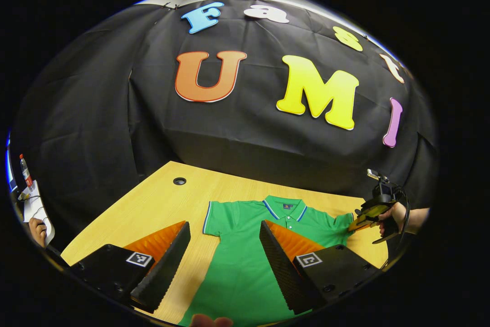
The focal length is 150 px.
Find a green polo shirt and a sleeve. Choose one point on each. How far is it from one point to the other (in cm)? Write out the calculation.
Green polo shirt: at (235, 267), depth ≈ 25.1 cm
Sleeve: at (221, 221), depth ≈ 38.9 cm
Offset across the image ≈ 8.4 cm
Depth offset = 38.9 - 25.1 = 13.8 cm
Straight-line distance = √(offset across the image² + depth offset²) = √(8.4² + 13.8²) = 16.2 cm
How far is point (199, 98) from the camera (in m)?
0.523
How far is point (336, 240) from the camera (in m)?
0.301
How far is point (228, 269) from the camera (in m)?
0.244
